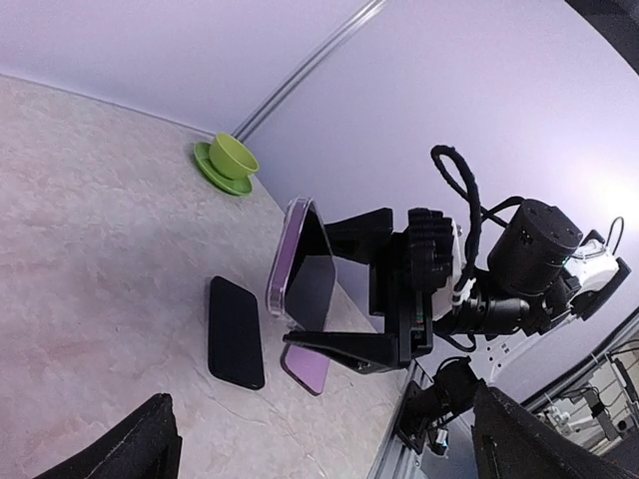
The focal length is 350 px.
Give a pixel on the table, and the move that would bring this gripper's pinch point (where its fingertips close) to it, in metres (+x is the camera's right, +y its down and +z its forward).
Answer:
(100, 259), offset (-0.224, -0.031, 0.215)

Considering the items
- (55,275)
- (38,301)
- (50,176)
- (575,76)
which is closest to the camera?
(38,301)

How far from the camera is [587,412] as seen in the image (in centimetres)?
93.7

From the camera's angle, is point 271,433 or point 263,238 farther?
point 263,238

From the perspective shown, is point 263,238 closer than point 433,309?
No

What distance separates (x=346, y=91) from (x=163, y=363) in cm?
75.9

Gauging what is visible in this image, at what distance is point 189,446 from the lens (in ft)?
0.815

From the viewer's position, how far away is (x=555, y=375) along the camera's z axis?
0.674 metres

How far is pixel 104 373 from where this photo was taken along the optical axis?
235 mm

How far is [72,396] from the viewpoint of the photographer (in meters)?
0.198

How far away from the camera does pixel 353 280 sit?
82.9 cm

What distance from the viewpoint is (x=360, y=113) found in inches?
32.36

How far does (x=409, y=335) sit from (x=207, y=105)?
723mm

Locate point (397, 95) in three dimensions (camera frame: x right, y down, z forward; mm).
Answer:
(185, -348, 787)

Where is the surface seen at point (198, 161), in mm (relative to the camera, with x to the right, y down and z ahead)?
(-226, -146, 615)

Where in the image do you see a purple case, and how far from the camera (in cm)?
(305,371), 44.6 cm

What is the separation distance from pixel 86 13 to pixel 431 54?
0.738 metres

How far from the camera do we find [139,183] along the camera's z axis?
45.0cm

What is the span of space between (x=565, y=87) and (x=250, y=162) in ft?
2.472
